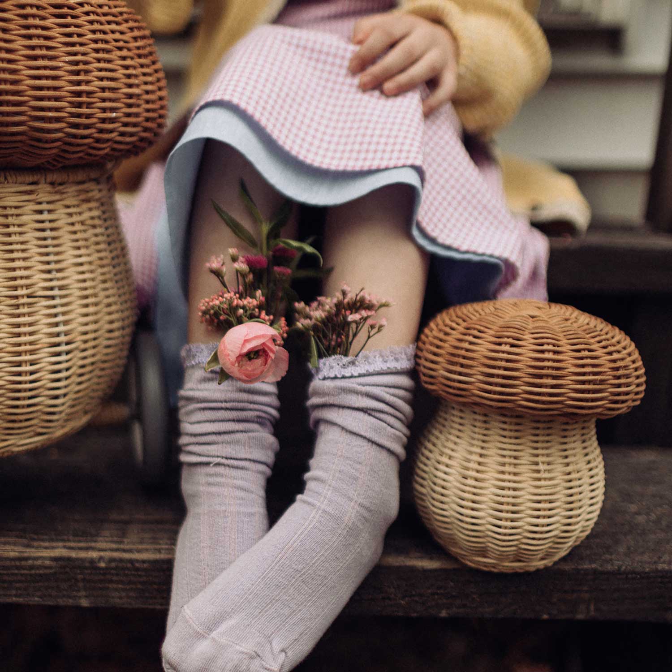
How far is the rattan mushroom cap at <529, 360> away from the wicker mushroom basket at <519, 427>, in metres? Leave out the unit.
0.064
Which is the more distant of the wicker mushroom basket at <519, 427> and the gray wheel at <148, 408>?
gray wheel
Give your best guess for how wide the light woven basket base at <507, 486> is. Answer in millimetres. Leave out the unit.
149
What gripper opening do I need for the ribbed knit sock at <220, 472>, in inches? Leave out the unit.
2.7
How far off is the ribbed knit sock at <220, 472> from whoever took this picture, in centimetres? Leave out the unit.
80.1
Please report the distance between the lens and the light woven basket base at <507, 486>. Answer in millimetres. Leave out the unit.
765
